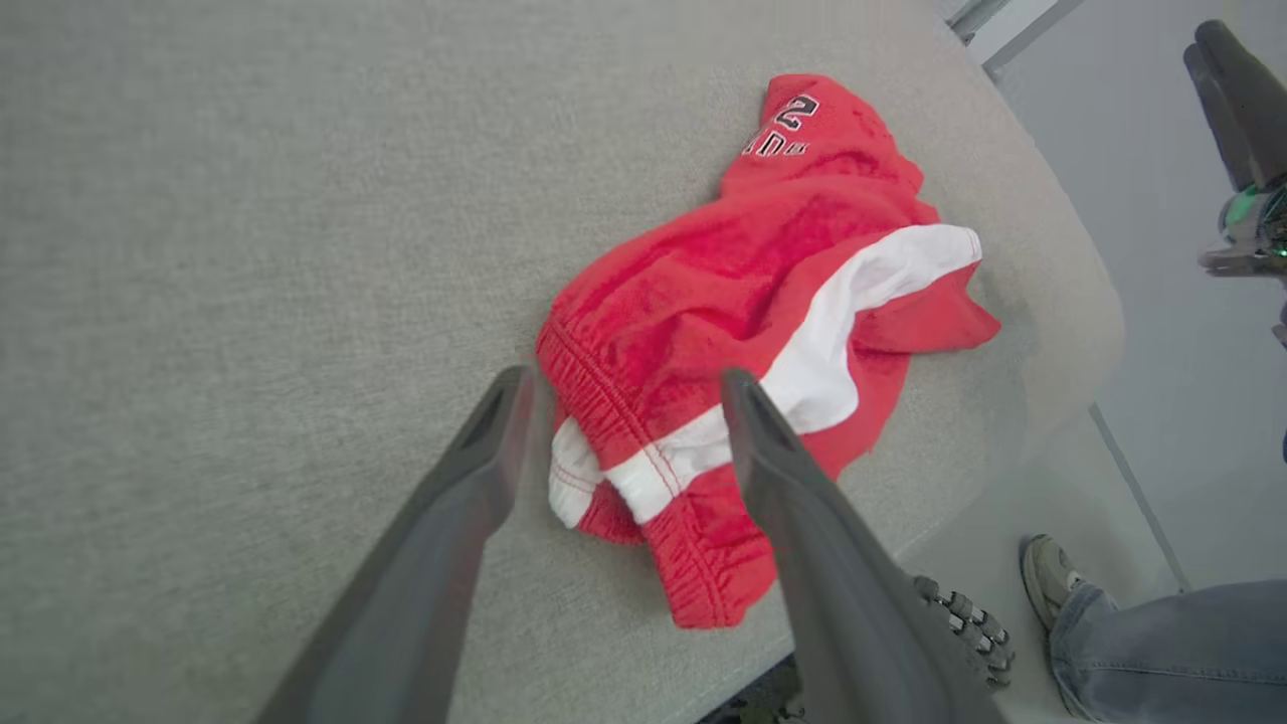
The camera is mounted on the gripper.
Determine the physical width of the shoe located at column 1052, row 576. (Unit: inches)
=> 3.5 inches
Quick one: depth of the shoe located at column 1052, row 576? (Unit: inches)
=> 30.0 inches
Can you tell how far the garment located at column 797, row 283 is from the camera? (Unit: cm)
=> 19.0 centimeters
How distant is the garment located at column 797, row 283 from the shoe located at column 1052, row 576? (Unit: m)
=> 0.914 meters
